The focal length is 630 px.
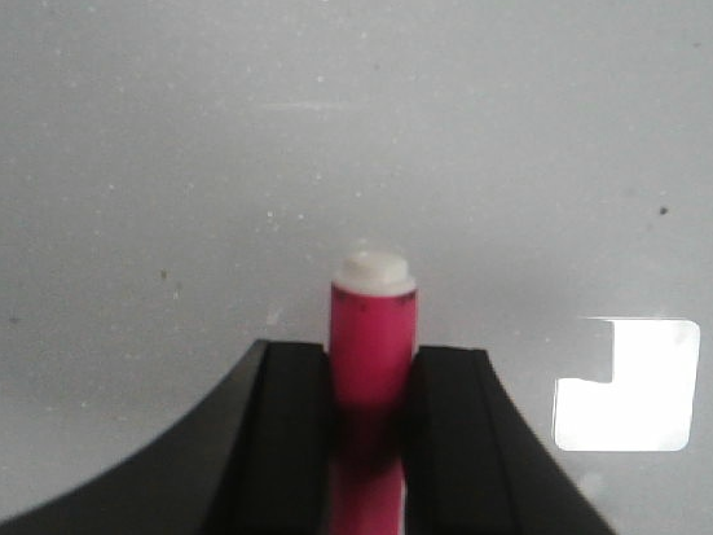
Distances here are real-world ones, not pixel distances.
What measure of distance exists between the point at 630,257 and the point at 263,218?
7.4 centimetres

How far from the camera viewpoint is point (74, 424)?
135 mm

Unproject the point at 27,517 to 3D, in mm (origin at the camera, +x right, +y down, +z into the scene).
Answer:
(-33, 25, 67)

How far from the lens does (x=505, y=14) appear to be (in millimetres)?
118

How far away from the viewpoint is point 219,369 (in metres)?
0.132

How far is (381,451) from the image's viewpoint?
4.40 inches

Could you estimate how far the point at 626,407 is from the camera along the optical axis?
133 millimetres

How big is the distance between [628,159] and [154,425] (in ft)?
0.360

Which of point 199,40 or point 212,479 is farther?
point 199,40

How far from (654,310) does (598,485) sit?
1.54 inches

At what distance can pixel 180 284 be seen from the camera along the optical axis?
0.129m

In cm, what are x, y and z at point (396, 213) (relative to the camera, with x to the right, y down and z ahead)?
(0.8, -1.1, 12.5)

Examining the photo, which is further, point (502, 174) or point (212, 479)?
point (502, 174)

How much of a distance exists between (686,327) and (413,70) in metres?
0.076

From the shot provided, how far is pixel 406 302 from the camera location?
0.106 m

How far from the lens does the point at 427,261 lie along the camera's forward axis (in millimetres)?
127

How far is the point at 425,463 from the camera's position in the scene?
88mm

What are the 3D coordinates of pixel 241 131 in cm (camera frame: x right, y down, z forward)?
(-2.2, -2.6, 12.3)

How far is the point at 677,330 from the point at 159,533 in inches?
4.25

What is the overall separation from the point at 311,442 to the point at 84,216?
70 mm

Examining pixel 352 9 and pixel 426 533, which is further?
pixel 352 9
